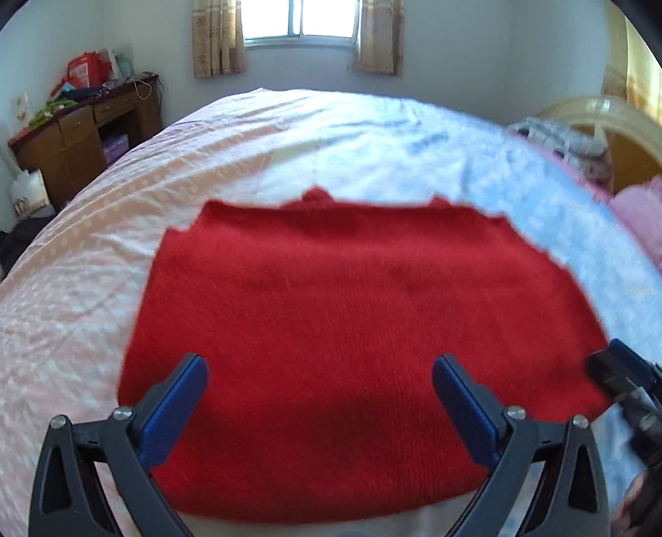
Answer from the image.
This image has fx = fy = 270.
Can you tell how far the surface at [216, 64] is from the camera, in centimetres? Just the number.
140

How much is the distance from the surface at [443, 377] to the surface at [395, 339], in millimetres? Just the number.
62

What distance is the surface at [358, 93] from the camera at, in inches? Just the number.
68

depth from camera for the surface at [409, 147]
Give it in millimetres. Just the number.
472

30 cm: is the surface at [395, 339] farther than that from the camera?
no

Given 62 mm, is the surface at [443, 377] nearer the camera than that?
no

